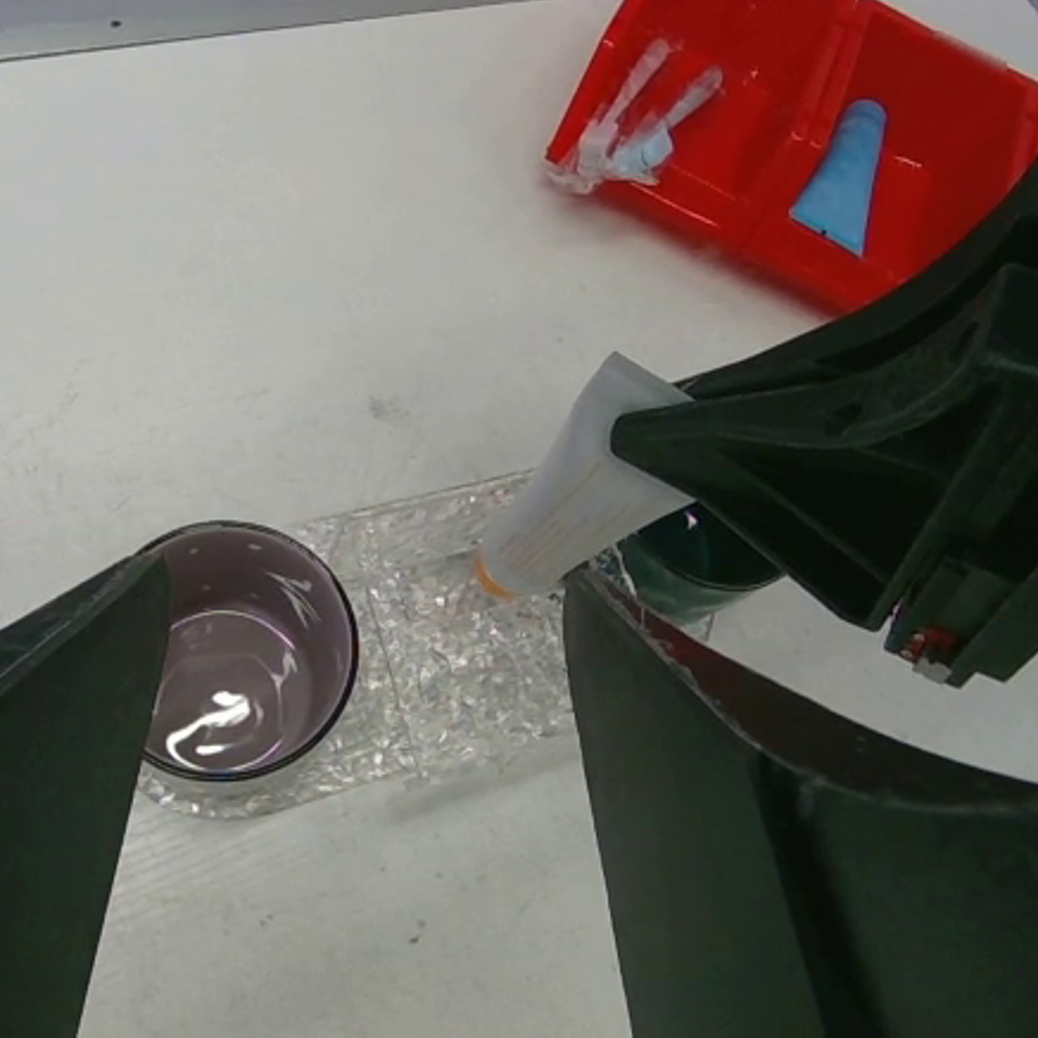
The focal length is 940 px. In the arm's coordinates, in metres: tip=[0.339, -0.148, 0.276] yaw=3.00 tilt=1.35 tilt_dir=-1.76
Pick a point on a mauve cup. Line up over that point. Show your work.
Mauve cup: pixel (260, 671)
Where the gripper would land: (279, 765)
Error right in the image ≈ -0.006 m
Error up in the image ≈ 0.050 m
Image right, in the arm's axes = (cos(yaw), sin(yaw)) = (cos(3.00), sin(3.00)) = (-0.990, 0.141)
Image up, in the arm's axes = (-sin(yaw), cos(yaw)) = (-0.141, -0.990)
Move = error right × image right + error up × image up = -0.006 × (-0.990, 0.141) + 0.050 × (-0.141, -0.990) = (-0.001, -0.050) m
Goal = tip + move = (0.339, -0.148) + (-0.001, -0.050) = (0.338, -0.198) m
Distance to move = √((-0.001)² + (-0.050)²) = 0.050 m
Already lined up (within 0.02 m)? 0.050 ≥ 0.02, so no
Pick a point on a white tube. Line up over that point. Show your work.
White tube: pixel (585, 497)
Where the gripper would land: (279, 765)
Error right in the image ≈ 0.081 m
Error up in the image ≈ 0.069 m
Image right, in the arm's axes = (cos(yaw), sin(yaw)) = (cos(3.00), sin(3.00)) = (-0.990, 0.141)
Image up, in the arm's axes = (-sin(yaw), cos(yaw)) = (-0.141, -0.990)
Move = error right × image right + error up × image up = 0.081 × (-0.990, 0.141) + 0.069 × (-0.141, -0.990) = (-0.090, -0.057) m
Goal = tip + move = (0.339, -0.148) + (-0.090, -0.057) = (0.249, -0.205) m
Distance to move = √((-0.090)² + (-0.057)²) = 0.107 m
Already lined up (within 0.02 m)? 0.107 ≥ 0.02, so no
